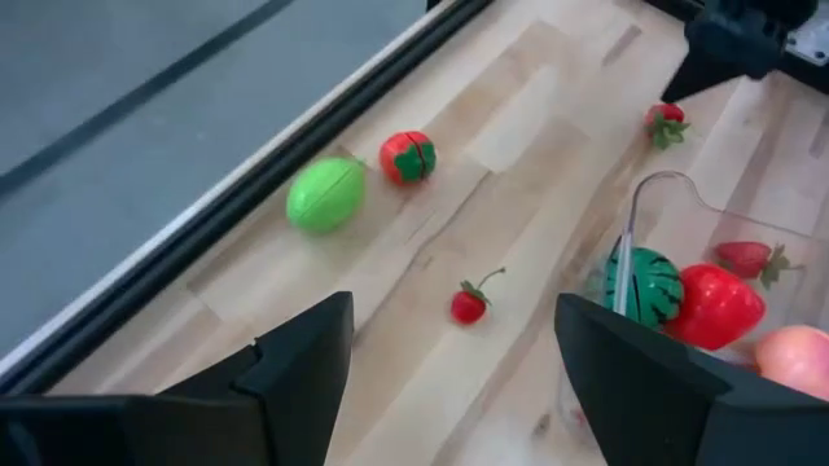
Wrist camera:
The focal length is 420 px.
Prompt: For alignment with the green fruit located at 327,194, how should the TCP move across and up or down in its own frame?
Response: Left: 7.9 cm; down: 2.2 cm.

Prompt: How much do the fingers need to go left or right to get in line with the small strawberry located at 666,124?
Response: Right: 22.1 cm.

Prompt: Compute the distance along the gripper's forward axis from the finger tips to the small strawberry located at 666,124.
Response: 30.5 cm.

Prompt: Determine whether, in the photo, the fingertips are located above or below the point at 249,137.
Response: Below.

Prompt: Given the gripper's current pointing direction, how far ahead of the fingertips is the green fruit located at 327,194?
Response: 20.8 cm.

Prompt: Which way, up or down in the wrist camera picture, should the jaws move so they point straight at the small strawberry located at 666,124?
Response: Up.

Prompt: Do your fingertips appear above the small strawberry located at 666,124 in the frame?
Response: No.

